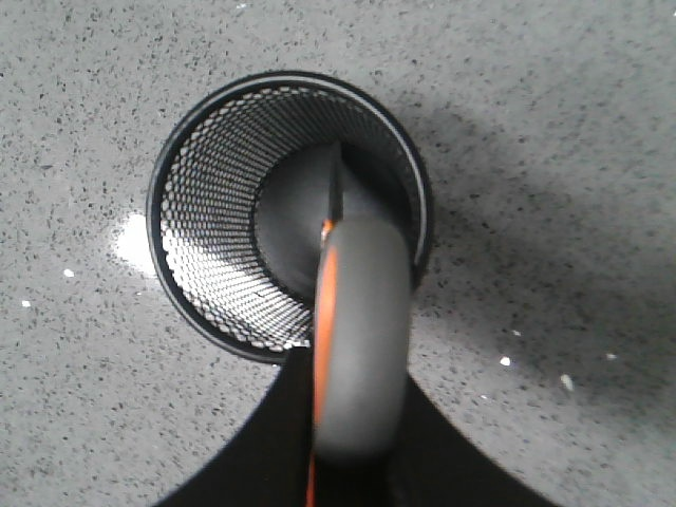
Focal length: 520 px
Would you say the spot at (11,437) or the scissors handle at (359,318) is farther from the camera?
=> Farther: the spot at (11,437)
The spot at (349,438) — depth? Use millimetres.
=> Somewhere near 58 millimetres.
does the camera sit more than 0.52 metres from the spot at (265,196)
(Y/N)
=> N
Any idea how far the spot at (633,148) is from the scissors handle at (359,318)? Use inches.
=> That's roughly 9.0 inches.
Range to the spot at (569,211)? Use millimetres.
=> I'd say 241 millimetres.
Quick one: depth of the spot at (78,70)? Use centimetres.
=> The depth is 27.2 centimetres.
